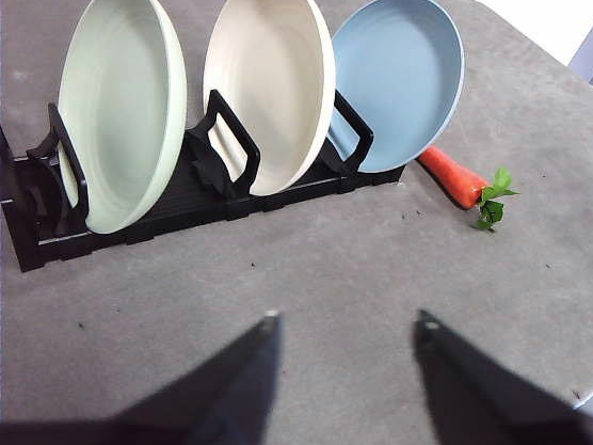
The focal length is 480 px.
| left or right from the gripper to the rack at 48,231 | left |
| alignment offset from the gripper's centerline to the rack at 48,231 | left 9.7 in and down 2.7 in |
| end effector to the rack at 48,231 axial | 10.1 in |
